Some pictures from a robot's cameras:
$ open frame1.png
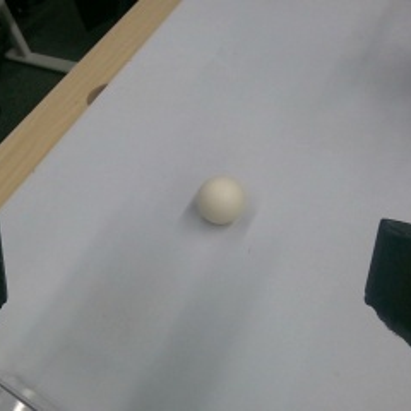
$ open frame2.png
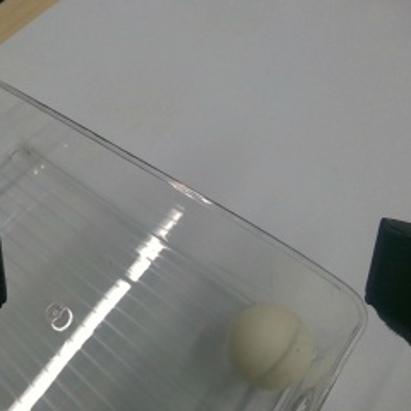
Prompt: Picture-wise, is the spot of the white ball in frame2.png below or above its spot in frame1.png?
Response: Below.

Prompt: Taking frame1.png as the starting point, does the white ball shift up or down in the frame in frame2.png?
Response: Down.

